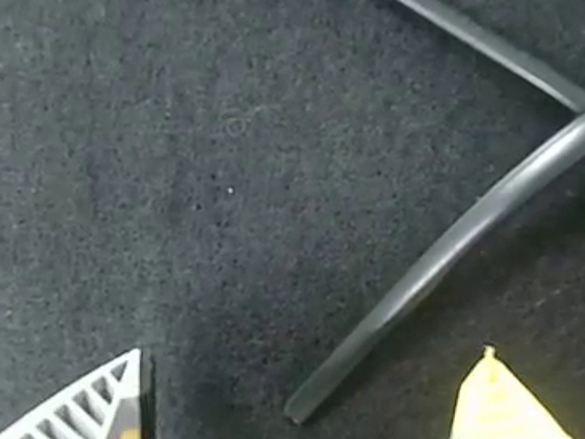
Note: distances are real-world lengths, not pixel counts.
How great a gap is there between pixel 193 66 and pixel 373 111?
0.107ft

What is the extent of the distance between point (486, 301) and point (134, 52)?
75 mm

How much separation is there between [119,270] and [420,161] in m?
0.056

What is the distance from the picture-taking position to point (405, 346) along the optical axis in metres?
0.128

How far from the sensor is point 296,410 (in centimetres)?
12.8

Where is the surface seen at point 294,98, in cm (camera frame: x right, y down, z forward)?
(0.0, -2.1, 13.1)

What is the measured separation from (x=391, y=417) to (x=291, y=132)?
52 millimetres

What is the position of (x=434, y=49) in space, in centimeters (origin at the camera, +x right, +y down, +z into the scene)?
(2.4, -2.9, 13.0)

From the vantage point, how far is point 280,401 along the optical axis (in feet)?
0.422

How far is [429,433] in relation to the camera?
5.02 inches

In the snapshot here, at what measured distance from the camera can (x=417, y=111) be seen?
130 millimetres

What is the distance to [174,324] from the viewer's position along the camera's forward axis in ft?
0.426

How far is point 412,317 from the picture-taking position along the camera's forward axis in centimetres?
12.8

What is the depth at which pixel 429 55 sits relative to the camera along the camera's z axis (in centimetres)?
13.0

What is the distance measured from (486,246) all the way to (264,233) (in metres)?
0.037

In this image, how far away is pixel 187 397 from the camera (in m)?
0.129

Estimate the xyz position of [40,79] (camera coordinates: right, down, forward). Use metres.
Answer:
(-0.047, -0.026, 0.133)

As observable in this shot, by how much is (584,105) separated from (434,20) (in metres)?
0.028
